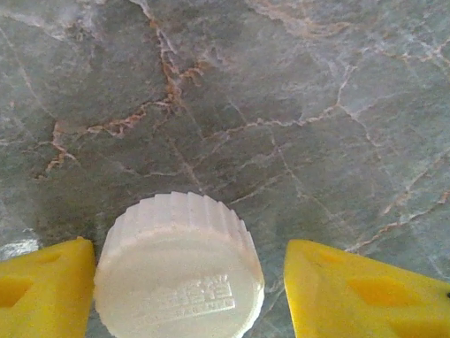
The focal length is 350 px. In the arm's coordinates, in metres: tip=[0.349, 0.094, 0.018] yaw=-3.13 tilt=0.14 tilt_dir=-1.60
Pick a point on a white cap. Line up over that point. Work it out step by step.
White cap: pixel (179, 275)
Where the gripper would land: (190, 256)
Offset right in the picture ≈ -0.003 m
Offset up in the picture ≈ 0.005 m, ignoring height (the point only appears below the landing spot because of the viewpoint)
Picture right, in the arm's axes = (cos(yaw), sin(yaw)) = (cos(-3.13), sin(-3.13)) = (-1.000, -0.012)
Picture up, in the arm's axes = (-sin(yaw), cos(yaw)) = (0.012, -1.000)
Move = offset right × picture right + offset up × picture up = -0.003 × (-1.000, -0.012) + 0.005 × (0.012, -1.000) = (0.003, -0.005) m
Goal = tip + move = (0.349, 0.094) + (0.003, -0.005) = (0.352, 0.089) m
Length of the move = √(0.003² + (-0.005)²) = 0.006 m
Lined up already (within 0.02 m)? 0.006 < 0.02, so yes
